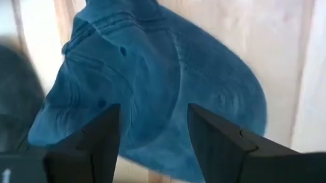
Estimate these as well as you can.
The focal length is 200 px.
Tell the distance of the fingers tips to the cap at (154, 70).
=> Close to 5.1 cm.
